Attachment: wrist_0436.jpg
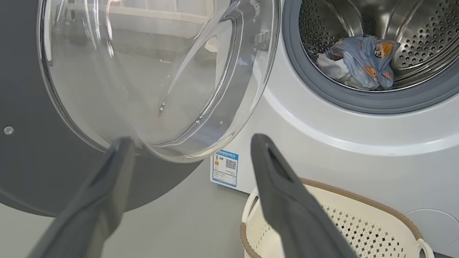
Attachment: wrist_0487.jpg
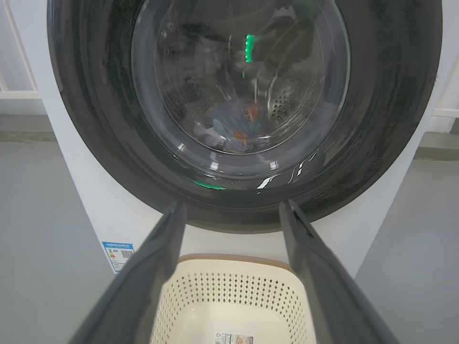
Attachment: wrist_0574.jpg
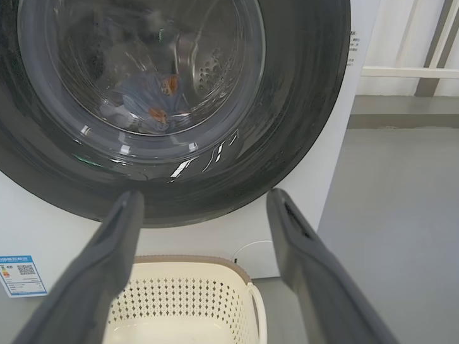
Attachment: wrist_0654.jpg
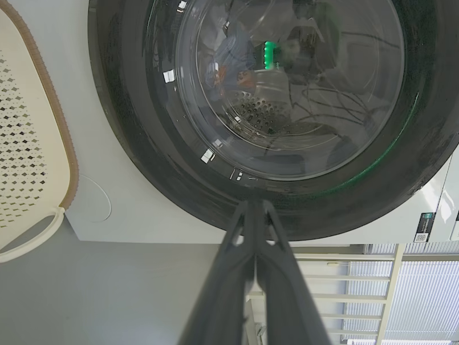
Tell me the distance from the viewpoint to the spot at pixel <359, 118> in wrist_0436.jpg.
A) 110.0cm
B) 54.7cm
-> B
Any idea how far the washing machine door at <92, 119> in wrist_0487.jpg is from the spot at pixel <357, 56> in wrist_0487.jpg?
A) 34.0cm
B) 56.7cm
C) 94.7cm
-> A
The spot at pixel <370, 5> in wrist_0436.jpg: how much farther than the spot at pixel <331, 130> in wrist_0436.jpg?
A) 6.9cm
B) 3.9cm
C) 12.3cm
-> C
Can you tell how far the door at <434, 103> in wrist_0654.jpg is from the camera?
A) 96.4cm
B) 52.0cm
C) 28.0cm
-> C
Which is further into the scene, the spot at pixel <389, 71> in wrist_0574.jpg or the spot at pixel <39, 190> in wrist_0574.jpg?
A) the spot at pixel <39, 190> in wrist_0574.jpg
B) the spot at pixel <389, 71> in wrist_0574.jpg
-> B
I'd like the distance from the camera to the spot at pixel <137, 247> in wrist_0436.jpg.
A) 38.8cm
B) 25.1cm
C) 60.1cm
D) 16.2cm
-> C
